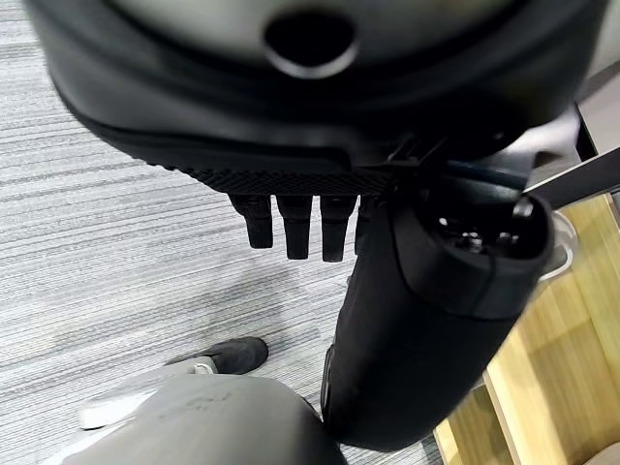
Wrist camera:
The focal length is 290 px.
**Question:** the depth at point (232, 390)? Roughly is fine. Answer in a sentence.
**Answer:** As far as I can tell, point (232, 390) is 108 millimeters from the camera.

**Question:** i need the depth for point (383, 237)
Roughly is fine. Answer in a sentence.
**Answer:** From the viewpoint of this photo, point (383, 237) is 58 millimeters away.

**Question:** From the camera, how far is point (139, 369)? Roughly is fine. Tell me briefly.
**Answer:** From the lens, point (139, 369) is about 495 millimeters away.

**Question:** How distant is point (232, 390) from point (285, 156)? Roughly is fine. Tell me briefly.
**Answer:** Point (285, 156) and point (232, 390) are 90 millimeters apart.

**Question:** point (15, 175) further than 200 millimeters from cam
(Y/N)
**Answer:** Y

**Question:** Please report the distance between the lens and point (285, 156). Roughly is fine. Tell me briefly.
**Answer:** The z-distance from the camera to point (285, 156) is 61 millimeters.

**Question:** What's the camera's distance to point (323, 161)? Roughly is fine. Answer in a sentence.
**Answer:** From where the picture was taken, point (323, 161) is about 63 millimeters away.

